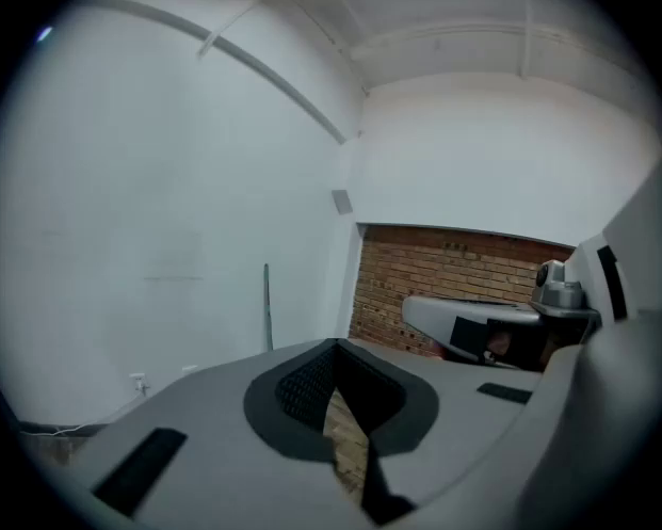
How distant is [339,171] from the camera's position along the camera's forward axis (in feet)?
3.860

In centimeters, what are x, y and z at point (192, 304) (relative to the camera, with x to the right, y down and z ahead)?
(-63.7, 18.5, 60.0)

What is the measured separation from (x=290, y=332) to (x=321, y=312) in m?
0.350

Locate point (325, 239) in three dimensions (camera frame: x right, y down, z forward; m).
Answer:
(-0.043, -0.206, 1.279)

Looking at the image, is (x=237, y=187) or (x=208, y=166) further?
(x=237, y=187)

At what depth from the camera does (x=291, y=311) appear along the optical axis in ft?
3.670

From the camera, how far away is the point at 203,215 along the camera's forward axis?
0.582 metres

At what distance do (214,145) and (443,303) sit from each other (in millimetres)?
932

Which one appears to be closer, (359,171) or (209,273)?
(209,273)

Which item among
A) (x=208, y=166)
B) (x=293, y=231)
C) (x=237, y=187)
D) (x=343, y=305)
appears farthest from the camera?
(x=343, y=305)

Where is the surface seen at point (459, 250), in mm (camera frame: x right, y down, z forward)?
(931, -104, 976)

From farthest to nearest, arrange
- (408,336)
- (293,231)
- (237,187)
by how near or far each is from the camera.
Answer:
1. (408,336)
2. (293,231)
3. (237,187)

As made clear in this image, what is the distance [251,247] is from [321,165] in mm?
794

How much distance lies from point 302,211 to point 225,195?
1.641 feet

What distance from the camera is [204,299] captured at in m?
0.643

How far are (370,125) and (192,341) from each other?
6.974 ft

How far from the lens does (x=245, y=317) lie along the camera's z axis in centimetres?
83.8

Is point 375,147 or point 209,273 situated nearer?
point 209,273

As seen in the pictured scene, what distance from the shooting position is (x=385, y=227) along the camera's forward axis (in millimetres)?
1317

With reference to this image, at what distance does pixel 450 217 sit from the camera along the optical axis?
916 millimetres

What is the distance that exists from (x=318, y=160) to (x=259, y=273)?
0.888 meters

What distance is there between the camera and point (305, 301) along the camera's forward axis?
1219 millimetres

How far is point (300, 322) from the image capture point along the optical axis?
1210 millimetres
